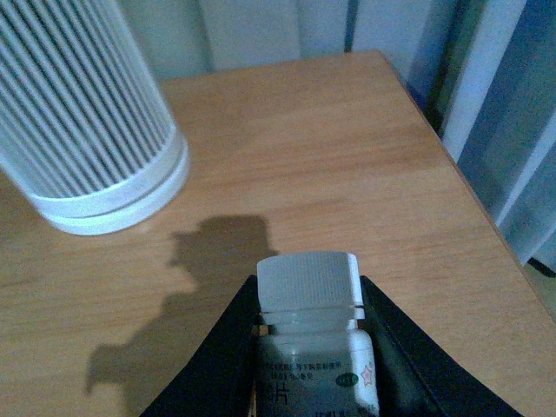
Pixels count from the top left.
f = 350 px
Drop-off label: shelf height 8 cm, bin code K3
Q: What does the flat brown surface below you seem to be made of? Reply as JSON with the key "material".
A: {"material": "wood"}
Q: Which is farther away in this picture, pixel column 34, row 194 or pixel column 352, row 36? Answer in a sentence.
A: I think pixel column 352, row 36.
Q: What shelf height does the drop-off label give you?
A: The label gives a shelf height of 8 cm.
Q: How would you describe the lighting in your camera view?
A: Dim, with visible shadows
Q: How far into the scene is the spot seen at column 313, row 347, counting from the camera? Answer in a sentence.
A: It's 7.4 cm away.
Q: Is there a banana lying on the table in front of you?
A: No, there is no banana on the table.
